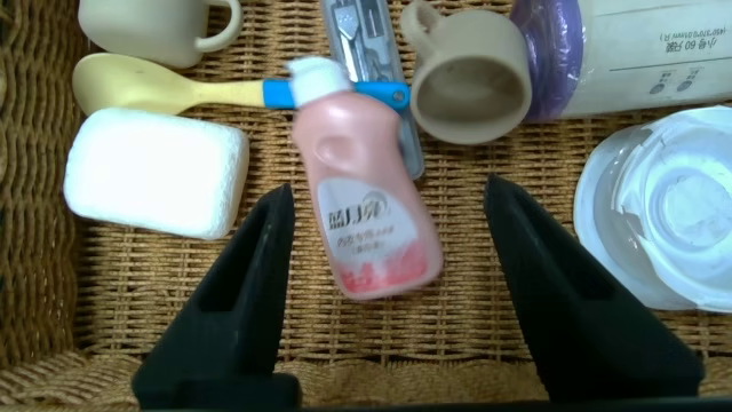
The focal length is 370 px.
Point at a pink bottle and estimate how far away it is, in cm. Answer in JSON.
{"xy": [360, 191], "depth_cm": 16.4}
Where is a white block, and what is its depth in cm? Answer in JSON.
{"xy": [154, 172], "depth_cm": 18.6}
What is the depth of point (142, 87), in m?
0.196
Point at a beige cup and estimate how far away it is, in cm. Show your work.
Location: (469, 85)
Edge pixels: (412, 76), (527, 62)
Size in the image = √((527 − 412)² + (76 − 62)²) = 116 px
Physical size ≈ 5.0 cm
Depth = focal length × physical size ÷ size in the image = 370 × 5.0 ÷ 116 = 15.9 cm
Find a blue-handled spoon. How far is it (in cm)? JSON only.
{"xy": [229, 93], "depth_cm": 20.3}
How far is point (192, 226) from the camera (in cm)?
18.9
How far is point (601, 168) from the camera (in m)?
0.194
